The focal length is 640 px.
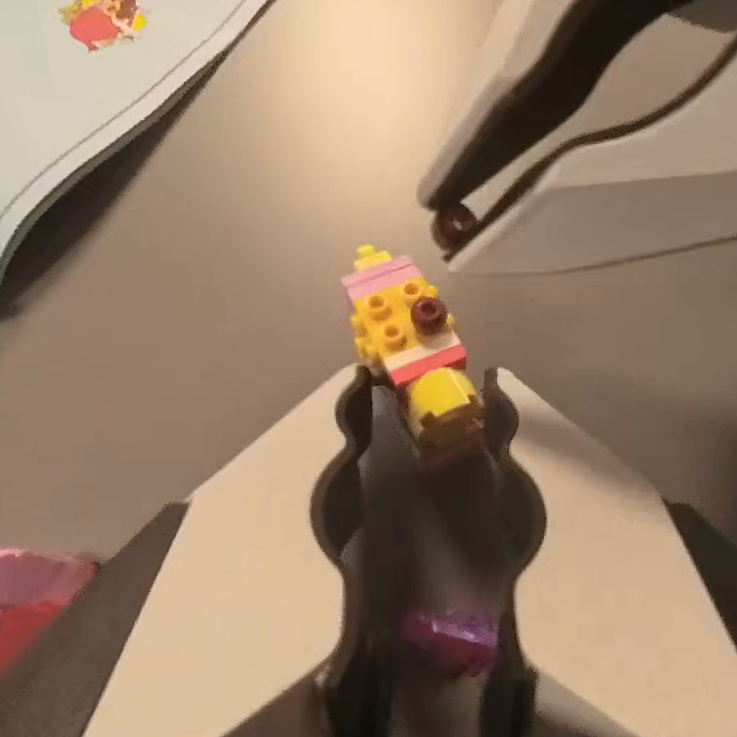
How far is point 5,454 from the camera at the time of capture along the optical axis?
0.181 meters

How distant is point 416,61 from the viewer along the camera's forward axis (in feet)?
0.637

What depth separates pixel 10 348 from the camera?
0.193 m

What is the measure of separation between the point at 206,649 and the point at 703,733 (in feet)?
0.178

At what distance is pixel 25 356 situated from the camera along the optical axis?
191mm

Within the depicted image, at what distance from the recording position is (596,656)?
0.066m

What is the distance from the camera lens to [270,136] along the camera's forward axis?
0.198 m

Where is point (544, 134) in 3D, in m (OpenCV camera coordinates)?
(0.026, -0.032, 0.094)

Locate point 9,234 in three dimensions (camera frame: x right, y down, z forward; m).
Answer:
(-0.094, -0.033, 0.191)

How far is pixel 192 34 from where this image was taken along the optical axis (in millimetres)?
218

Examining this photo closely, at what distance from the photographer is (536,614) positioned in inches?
2.86

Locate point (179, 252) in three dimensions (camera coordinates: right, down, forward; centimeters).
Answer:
(-5.0, -3.0, 19.1)

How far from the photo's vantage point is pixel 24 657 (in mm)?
73
